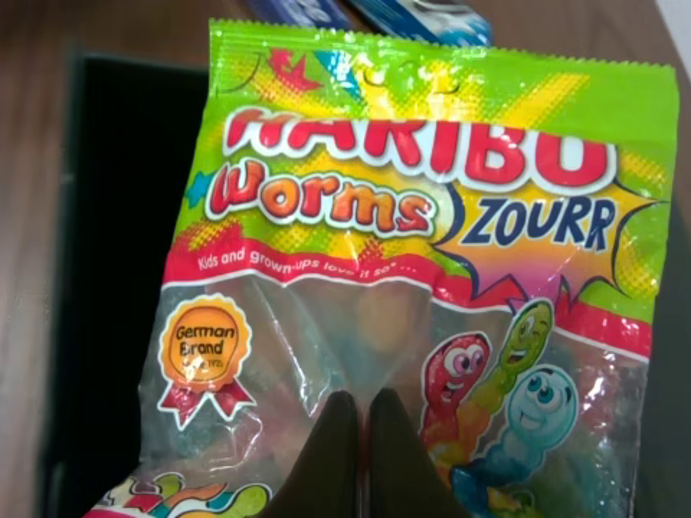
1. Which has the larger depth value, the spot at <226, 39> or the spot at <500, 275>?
spot at <226, 39>
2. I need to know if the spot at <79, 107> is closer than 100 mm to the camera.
no
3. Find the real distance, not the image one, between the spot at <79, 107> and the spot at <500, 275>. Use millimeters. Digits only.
130
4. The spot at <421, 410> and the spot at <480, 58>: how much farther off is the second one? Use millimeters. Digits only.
29
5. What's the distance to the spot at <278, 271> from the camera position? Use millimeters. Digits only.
125
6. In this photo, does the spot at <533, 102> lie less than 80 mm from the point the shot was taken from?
no
